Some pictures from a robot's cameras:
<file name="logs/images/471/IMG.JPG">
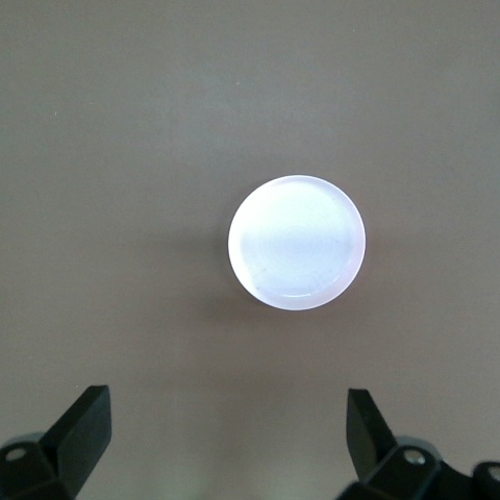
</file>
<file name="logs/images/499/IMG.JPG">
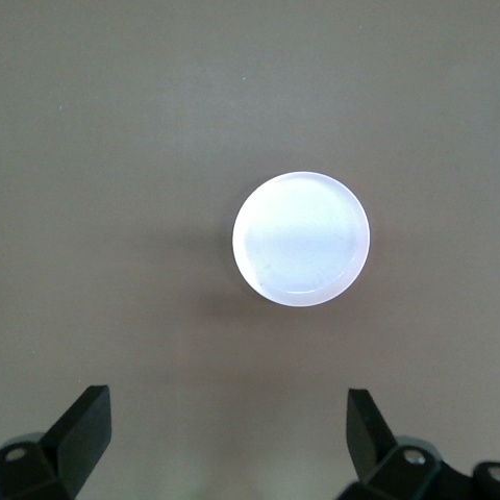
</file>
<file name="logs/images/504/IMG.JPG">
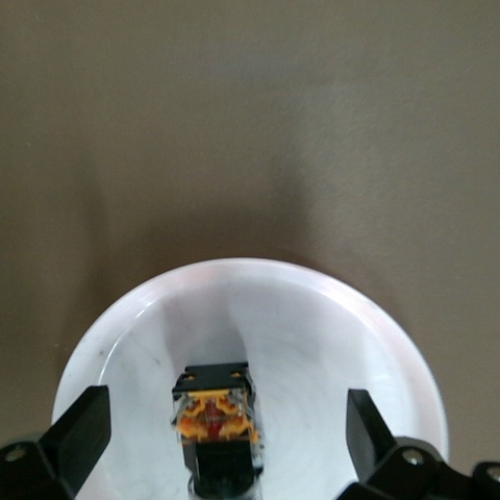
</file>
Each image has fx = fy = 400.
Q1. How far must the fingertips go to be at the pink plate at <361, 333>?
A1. 6.7 cm

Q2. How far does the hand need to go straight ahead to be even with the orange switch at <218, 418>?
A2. 0.9 cm

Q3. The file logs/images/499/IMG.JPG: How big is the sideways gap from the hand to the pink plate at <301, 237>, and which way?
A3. right 7.3 cm

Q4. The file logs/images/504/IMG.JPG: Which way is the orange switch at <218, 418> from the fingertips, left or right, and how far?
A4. left 0.7 cm

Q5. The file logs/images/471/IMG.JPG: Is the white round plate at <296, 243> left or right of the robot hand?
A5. right

